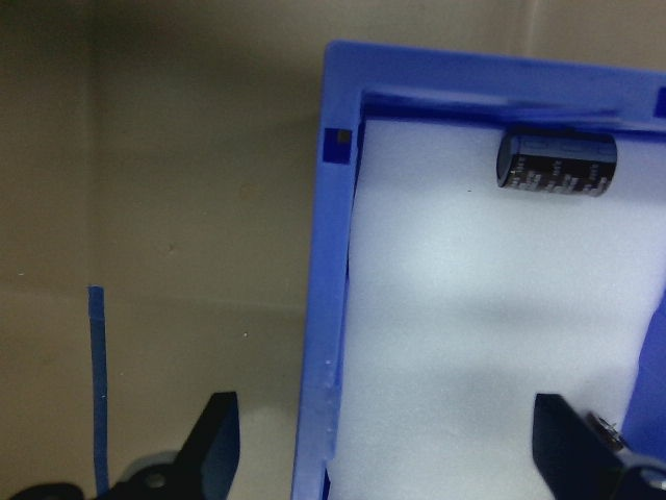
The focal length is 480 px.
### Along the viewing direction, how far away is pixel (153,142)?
roughly 280 mm

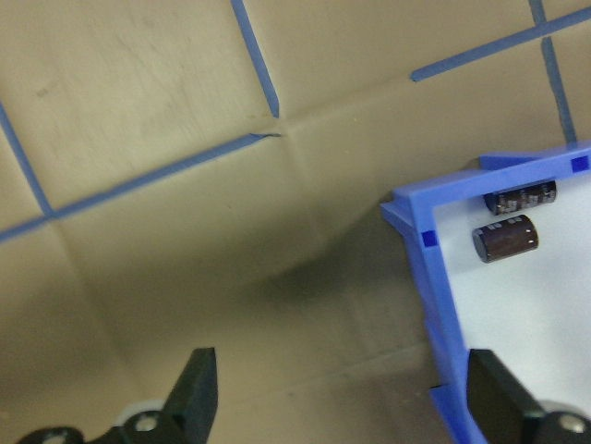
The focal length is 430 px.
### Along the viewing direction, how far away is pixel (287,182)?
roughly 401 mm

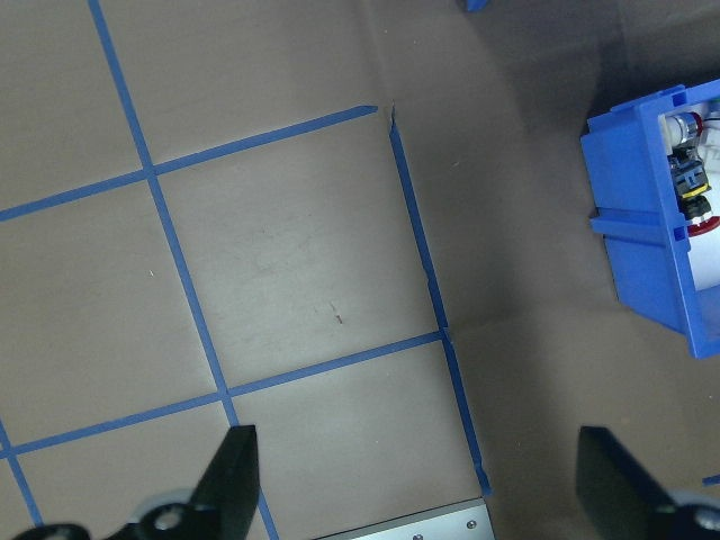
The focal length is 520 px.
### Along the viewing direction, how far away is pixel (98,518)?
roughly 567 mm

